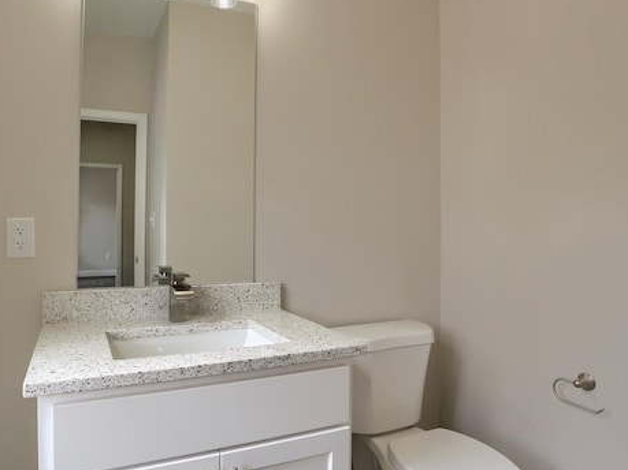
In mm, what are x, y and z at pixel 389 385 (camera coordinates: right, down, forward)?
(269, 557, 1582)

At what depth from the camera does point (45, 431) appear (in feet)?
2.58

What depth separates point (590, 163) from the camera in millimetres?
1448

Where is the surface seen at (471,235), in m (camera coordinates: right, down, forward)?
(0.65, 0.00, 1.86)

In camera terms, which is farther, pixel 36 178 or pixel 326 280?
pixel 326 280

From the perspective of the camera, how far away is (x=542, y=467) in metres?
1.58

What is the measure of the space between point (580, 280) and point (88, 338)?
153 cm

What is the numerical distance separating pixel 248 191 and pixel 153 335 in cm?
61

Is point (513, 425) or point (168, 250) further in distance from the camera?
point (513, 425)

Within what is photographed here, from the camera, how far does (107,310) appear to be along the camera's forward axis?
128 centimetres

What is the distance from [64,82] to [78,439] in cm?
105

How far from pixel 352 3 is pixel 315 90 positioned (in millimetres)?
417

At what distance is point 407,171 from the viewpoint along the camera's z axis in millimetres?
1903

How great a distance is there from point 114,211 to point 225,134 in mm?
472

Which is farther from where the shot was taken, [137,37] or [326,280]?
[326,280]

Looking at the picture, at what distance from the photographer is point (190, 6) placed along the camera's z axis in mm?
1442

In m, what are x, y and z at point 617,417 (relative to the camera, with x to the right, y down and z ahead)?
(0.90, 0.55, 1.37)

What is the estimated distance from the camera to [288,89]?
1614 millimetres

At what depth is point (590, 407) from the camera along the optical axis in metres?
1.43

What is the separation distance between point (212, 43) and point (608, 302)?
155 cm

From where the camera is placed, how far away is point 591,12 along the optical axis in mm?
1443
